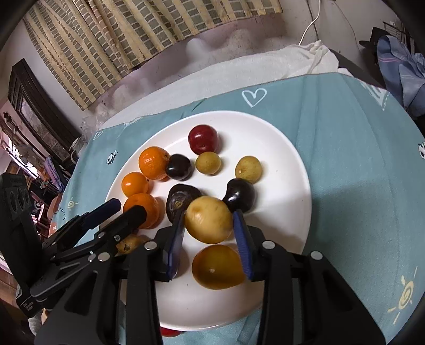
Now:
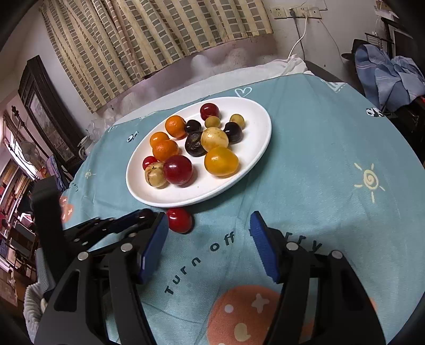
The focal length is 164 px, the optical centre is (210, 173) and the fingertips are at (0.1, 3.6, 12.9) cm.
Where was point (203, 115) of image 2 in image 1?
[193, 148]
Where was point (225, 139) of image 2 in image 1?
[226, 228]
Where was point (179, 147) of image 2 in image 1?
[159, 199]
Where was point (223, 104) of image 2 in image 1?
[225, 124]
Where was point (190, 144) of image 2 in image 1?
[172, 211]
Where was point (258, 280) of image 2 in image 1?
out of view
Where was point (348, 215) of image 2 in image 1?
out of view
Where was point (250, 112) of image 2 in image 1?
[269, 147]
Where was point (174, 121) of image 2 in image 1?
[150, 160]
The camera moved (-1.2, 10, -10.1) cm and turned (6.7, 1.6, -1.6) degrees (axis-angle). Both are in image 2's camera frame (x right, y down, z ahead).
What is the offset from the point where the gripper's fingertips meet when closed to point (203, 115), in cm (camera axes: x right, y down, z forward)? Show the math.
Match in image 1: (193, 148)
Lens distortion: small
Without the rotation = (193, 148) rotated by (-6.7, -1.6, 1.6) degrees = (189, 167)
Shift in y = 167 - 115 = 52 px
Pixels from centre = 167 - 173 = -6 px
Depth = (focal length × move down - pixels from centre × move ahead) / shift = (164 × 10 - (-6) × (-10.1)) / 52 = (1640 - 60.6) / 52 = 1579.4 / 52 = 30.4 cm
Right of the camera ≈ -1.4 cm
Down from the camera ≈ -11.2 cm
Offset = (right, down, depth) - fingertips = (-1.4, -11.2, 30.4) - (0.1, 3.6, 12.9) = (-1.5, -14.8, 17.5) cm
Between the fingers? no
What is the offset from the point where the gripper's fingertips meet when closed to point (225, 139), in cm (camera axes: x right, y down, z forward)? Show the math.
Match in image 1: (226, 228)
Lens distortion: small
Without the rotation = (226, 228) rotated by (-6.7, -1.6, 1.6) degrees = (220, 251)
Shift in y = 251 - 139 = 112 px
Pixels from centre = 251 - 173 = 78 px
Depth = (focal length × move down - pixels from centre × move ahead) / shift = (164 × 10 - 78 × (-10.1)) / 112 = (1640 - (-787.8)) / 112 = 2427.8 / 112 = 21.7 cm
Right of the camera = (x - centre x) × depth / focal length = (225 - 210) × 21.7 / 164 = 2.0 cm
Down from the camera = (y - centre y) × depth / focal length = (139 - 173) × 21.7 / 164 = -4.5 cm
Offset = (right, down, depth) - fingertips = (2.0, -4.5, 21.7) - (0.1, 3.6, 12.9) = (1.9, -8.1, 8.8) cm
Between the fingers? no
